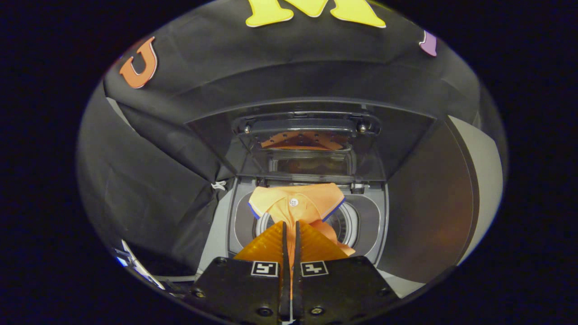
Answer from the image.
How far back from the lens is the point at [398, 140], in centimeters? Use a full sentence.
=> The range from the camera to the point at [398, 140] is 16 cm.
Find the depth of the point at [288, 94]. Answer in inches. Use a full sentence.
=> Seen from the camera, the point at [288, 94] lies at a depth of 17 in.
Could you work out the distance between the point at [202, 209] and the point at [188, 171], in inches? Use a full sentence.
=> The distance from the point at [202, 209] to the point at [188, 171] is 18 in.
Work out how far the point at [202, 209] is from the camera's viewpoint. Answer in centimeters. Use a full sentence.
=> The depth of the point at [202, 209] is 100 cm.
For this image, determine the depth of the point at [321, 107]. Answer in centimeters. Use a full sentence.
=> The distance from the camera to the point at [321, 107] is 13 cm.
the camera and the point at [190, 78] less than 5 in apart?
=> No
